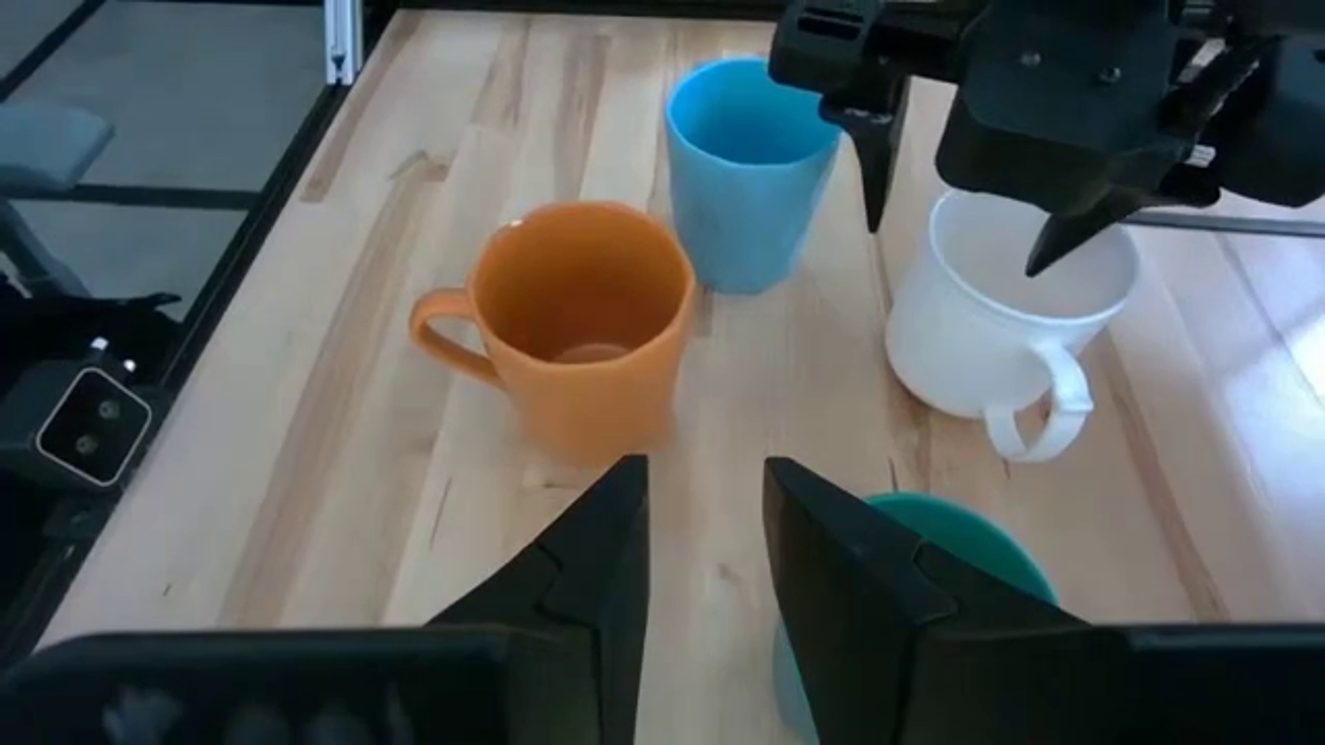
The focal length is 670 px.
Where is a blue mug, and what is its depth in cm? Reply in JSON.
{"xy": [752, 143], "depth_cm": 36.6}
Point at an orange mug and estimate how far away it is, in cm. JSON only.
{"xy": [576, 299], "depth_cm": 30.9}
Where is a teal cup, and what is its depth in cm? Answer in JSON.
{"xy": [955, 528], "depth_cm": 20.4}
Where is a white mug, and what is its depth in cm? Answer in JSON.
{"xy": [990, 328], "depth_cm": 25.8}
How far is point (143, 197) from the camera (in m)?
1.569
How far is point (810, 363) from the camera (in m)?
0.353
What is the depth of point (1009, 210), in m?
0.286
